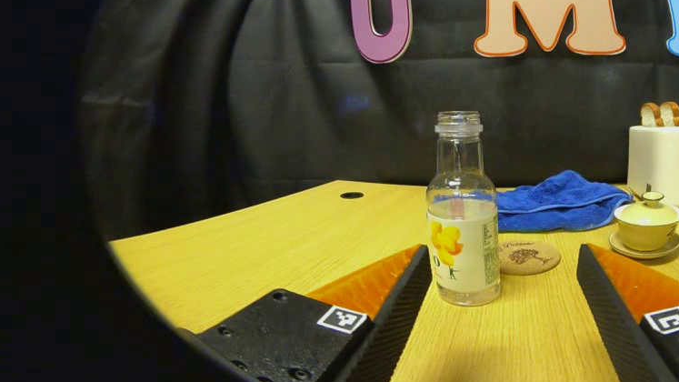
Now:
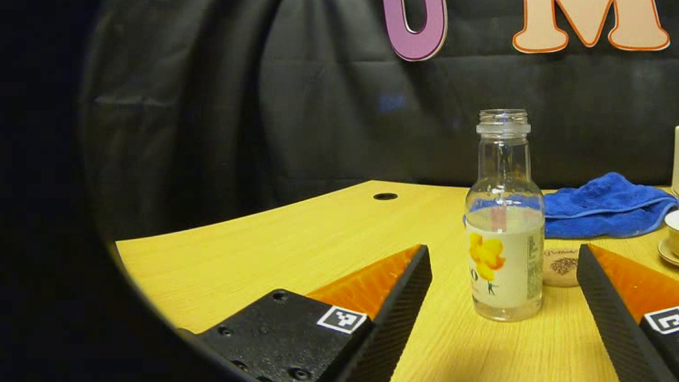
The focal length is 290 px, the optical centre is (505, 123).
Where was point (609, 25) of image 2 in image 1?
[567, 31]
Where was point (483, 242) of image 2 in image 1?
[442, 229]
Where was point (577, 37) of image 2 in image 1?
[536, 42]
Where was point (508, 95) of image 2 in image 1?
[469, 96]
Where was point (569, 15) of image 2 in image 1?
[529, 21]
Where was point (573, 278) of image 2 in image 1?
[529, 267]
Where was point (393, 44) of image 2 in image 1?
[359, 46]
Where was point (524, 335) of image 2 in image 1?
[488, 320]
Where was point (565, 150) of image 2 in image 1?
[523, 150]
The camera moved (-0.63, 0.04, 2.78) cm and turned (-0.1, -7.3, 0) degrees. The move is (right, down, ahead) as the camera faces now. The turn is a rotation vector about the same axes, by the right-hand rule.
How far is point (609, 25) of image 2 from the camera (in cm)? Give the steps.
In image 1: (567, 31)
Lens distortion: too large to triangulate
Depth ≈ 54.8 cm
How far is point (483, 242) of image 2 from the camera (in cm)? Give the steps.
In image 1: (442, 229)
Lens distortion: too large to triangulate
Depth ≈ 18.8 cm
